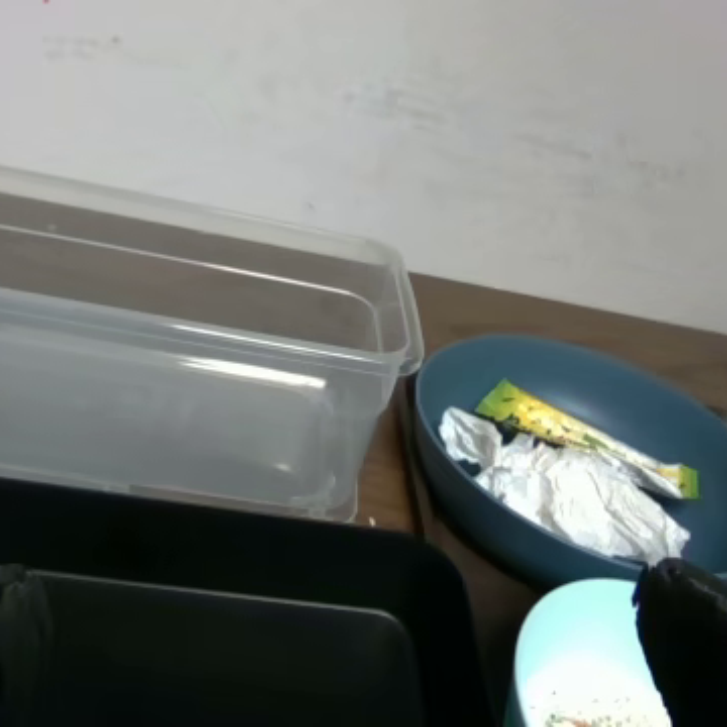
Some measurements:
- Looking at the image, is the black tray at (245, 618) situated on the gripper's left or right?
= left
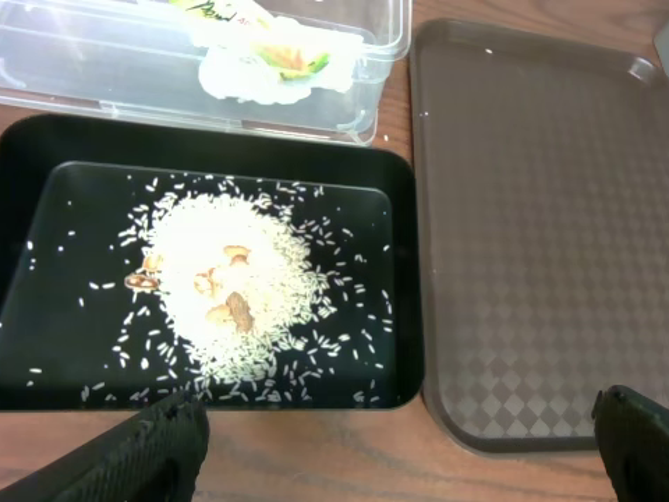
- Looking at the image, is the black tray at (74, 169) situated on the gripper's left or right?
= left
